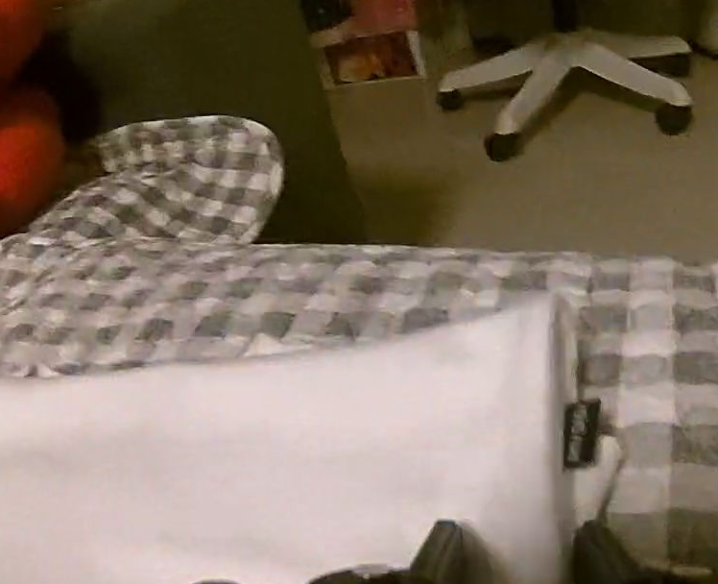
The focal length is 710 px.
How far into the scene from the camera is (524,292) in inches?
11.21

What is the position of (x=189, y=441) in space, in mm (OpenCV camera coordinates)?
(-61, 50, 243)

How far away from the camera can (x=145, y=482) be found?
9.27 inches

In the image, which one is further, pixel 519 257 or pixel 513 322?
pixel 519 257

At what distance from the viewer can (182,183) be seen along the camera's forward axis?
0.595m

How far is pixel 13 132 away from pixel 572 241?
79.3 centimetres

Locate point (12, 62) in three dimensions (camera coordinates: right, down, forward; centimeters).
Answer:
(-32.2, -20.9, 57.2)

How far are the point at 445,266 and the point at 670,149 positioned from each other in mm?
1048

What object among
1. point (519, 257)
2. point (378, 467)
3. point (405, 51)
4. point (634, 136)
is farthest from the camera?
point (405, 51)

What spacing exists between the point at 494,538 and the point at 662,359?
10.5 centimetres

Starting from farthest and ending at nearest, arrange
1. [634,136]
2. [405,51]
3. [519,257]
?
1. [405,51]
2. [634,136]
3. [519,257]

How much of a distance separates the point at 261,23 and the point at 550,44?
94.2cm

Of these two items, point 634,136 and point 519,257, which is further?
point 634,136

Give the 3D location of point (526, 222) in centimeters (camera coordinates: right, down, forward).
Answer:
(26.5, -11.3, 111.9)

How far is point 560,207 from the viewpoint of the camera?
112.7 centimetres

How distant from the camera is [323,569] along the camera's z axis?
0.585ft

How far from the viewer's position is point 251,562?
19.1cm

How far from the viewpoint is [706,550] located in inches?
6.30

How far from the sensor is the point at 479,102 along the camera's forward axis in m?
1.592

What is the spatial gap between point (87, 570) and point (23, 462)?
7.8 centimetres

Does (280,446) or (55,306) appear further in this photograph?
(55,306)

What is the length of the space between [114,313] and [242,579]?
0.733 feet

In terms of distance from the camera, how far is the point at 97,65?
0.625m
